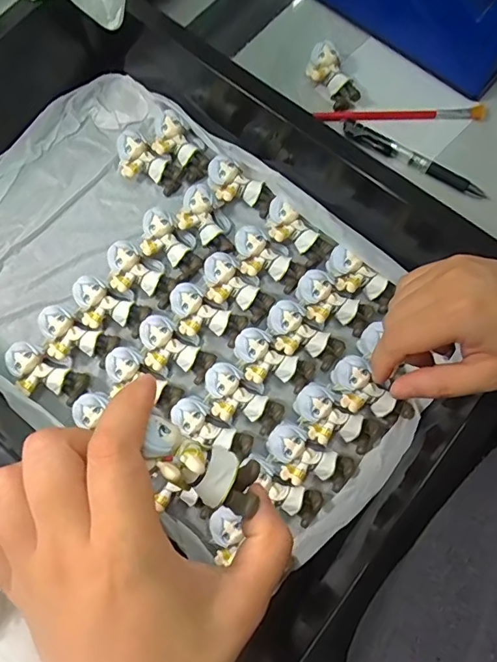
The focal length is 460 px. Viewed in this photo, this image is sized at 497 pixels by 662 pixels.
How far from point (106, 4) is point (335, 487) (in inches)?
14.30

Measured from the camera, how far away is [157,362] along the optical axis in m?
0.344

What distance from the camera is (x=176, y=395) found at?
34.3cm

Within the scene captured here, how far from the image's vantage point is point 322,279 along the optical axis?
35.5 centimetres

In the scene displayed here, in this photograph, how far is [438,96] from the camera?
1.465 ft

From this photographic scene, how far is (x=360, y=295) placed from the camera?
372mm

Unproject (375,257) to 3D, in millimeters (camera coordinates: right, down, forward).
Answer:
(100, -58, 362)

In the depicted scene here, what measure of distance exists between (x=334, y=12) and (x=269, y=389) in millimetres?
367

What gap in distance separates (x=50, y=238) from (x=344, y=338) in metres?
0.260

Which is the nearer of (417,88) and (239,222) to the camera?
(239,222)

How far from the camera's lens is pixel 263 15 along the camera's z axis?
0.444 m

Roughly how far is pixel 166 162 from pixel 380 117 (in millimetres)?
204

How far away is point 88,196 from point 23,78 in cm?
14.6

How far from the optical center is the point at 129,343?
36.9 cm

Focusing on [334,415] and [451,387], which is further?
[334,415]

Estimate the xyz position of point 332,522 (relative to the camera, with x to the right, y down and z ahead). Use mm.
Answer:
(58, 131, 313)

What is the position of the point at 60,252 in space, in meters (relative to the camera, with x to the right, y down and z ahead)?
(-0.158, -0.066, 0.385)

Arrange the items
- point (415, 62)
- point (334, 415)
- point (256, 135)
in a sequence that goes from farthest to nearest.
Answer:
point (415, 62) → point (256, 135) → point (334, 415)

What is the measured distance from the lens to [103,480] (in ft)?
0.491

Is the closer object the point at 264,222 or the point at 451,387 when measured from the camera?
the point at 451,387

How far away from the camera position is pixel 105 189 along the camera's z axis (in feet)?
1.314

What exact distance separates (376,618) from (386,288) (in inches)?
8.89

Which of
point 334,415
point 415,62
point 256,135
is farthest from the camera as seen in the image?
point 415,62
